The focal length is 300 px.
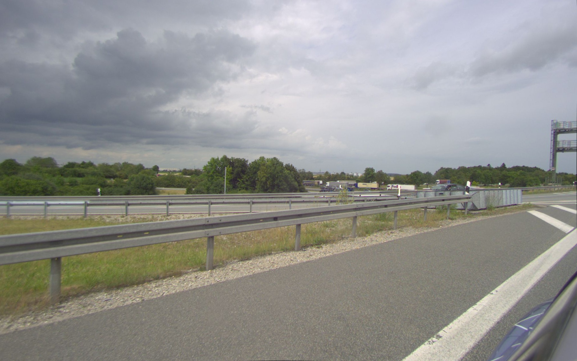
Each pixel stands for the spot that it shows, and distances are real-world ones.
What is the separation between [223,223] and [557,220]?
12.4 meters

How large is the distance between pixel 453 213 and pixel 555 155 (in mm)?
52509

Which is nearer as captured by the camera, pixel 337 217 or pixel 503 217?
pixel 337 217

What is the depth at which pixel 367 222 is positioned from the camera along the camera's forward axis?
10949mm

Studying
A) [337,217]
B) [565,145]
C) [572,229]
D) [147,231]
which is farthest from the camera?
[565,145]

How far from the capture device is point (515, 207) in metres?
15.4

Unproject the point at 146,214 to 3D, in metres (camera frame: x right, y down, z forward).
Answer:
(-7.05, 1.81, 15.18)

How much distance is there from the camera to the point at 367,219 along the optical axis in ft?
38.6

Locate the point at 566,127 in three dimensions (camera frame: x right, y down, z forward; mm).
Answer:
(44695, -7536, 47390)

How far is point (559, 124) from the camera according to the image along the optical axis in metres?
48.3

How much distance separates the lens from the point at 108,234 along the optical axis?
30.8ft

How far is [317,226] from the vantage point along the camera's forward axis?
9.72 meters

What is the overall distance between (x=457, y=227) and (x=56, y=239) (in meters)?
11.9

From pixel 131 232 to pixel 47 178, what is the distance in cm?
8799

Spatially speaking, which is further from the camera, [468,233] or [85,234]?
[85,234]

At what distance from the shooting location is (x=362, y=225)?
9.88m

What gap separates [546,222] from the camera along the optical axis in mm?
9952

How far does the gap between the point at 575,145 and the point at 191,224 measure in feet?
197

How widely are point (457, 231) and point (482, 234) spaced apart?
588 millimetres

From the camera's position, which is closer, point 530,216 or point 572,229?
point 572,229

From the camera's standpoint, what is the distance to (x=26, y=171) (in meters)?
68.0

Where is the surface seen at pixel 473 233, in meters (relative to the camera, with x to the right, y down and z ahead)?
(4.92, 1.42, 7.77)

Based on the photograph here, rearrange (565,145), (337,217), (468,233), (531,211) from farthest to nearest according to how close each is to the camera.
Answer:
1. (565,145)
2. (531,211)
3. (468,233)
4. (337,217)
